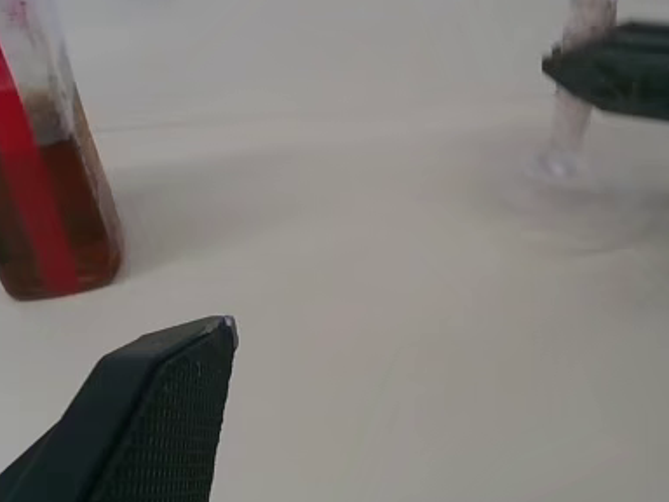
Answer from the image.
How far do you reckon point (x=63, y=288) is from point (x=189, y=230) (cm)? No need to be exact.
6
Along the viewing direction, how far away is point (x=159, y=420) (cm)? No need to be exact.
7
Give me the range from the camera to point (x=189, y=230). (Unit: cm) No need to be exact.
30
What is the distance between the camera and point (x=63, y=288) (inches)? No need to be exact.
11
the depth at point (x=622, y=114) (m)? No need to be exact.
0.25
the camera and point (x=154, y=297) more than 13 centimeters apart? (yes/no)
yes
